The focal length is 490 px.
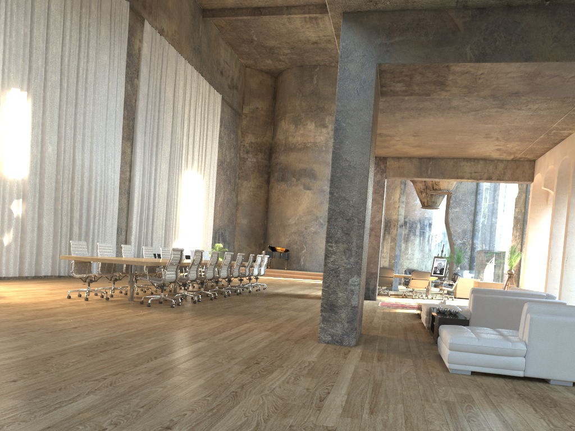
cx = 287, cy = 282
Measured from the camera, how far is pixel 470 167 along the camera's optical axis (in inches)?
500

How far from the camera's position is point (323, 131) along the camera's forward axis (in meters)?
27.0

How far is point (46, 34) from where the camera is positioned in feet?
40.2

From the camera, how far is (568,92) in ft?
20.0

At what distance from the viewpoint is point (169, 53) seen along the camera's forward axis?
60.6 feet

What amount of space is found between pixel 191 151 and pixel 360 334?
16.6 m

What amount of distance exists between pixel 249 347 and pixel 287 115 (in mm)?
24512

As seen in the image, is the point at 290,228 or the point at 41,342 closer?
the point at 41,342

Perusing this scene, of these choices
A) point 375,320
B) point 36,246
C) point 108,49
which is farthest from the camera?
point 108,49

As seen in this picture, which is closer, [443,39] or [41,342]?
[41,342]

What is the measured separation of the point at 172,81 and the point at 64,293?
40.6 feet

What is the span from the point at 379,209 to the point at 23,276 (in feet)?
30.4

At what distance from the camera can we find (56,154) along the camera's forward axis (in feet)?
42.5

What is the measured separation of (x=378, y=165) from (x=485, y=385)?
980cm

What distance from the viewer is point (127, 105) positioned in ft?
53.5

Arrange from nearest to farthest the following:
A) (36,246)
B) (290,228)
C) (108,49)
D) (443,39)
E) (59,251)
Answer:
(443,39) < (36,246) < (59,251) < (108,49) < (290,228)

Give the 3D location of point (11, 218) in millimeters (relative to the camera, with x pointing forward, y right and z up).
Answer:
(11510, -6437, 1498)

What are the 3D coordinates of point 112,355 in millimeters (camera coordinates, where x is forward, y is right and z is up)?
(4409, -1563, -655)

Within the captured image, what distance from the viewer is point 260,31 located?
23241 millimetres

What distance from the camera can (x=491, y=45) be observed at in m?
5.38

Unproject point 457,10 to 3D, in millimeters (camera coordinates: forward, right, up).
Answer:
(5435, 1877, 2996)

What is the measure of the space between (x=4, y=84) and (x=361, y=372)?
35.8ft

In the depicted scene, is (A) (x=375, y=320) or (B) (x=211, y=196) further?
(B) (x=211, y=196)
